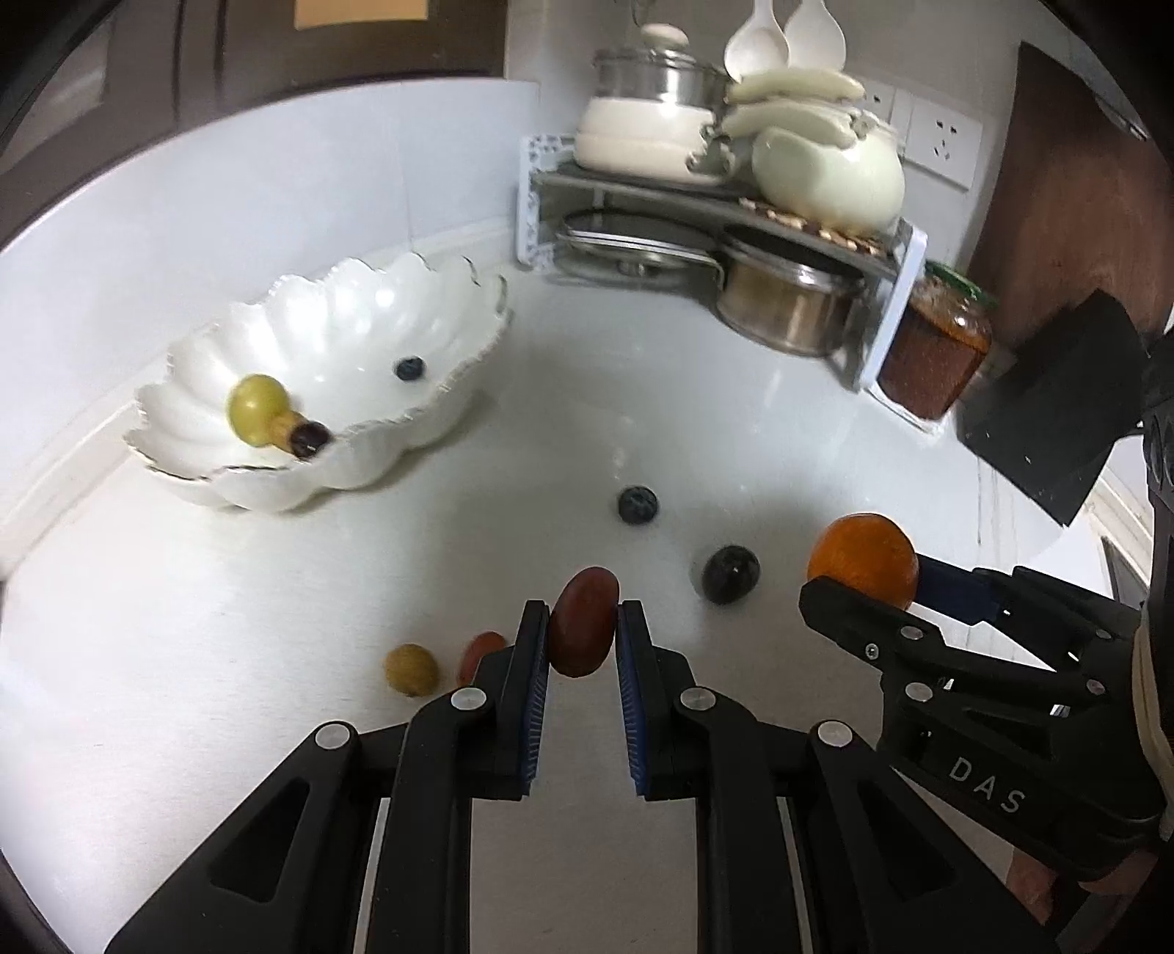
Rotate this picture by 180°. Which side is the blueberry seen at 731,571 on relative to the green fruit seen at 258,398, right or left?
left

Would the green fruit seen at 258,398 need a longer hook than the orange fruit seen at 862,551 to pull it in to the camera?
yes

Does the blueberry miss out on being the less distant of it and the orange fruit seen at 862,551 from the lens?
yes

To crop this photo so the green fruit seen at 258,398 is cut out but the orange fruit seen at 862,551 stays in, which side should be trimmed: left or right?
left

